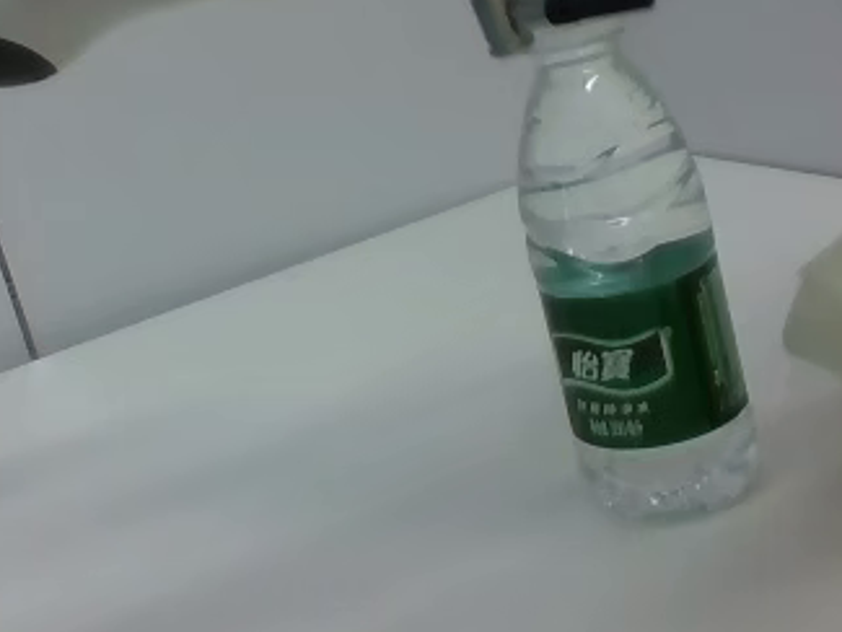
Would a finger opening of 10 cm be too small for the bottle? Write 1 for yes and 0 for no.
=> 0
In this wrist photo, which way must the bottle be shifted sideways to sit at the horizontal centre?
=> Left
